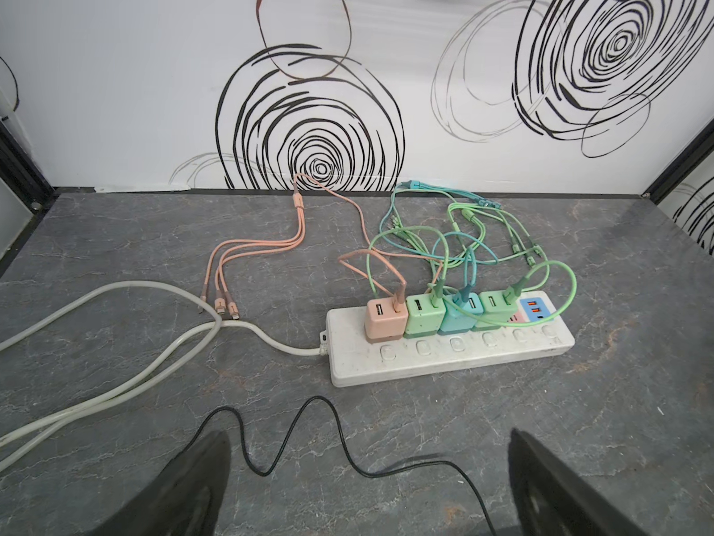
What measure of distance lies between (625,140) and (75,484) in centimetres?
92.6

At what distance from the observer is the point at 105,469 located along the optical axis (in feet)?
0.874

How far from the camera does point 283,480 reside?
27.1 cm

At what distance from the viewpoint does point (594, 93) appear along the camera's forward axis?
0.505 metres

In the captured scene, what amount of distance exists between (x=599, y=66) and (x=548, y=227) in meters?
0.249

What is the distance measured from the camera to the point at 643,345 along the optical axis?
1.308ft

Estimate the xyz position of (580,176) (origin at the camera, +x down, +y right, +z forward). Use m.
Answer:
(-0.183, 0.479, 0.621)

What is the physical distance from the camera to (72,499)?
0.252m

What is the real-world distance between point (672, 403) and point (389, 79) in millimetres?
556

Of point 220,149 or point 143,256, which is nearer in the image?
point 143,256

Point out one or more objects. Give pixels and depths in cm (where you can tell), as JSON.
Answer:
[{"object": "black cable", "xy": [339, 425]}, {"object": "long white power strip", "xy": [448, 358], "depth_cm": 32.8}]

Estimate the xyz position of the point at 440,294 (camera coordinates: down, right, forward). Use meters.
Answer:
(0.025, 0.084, 0.296)

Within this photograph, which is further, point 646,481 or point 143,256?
point 143,256

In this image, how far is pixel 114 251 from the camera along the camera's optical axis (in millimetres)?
409

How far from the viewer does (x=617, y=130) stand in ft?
1.828

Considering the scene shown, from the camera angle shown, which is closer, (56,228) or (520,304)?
(520,304)

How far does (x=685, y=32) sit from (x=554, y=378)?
21.70 inches

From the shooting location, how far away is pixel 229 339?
349 mm
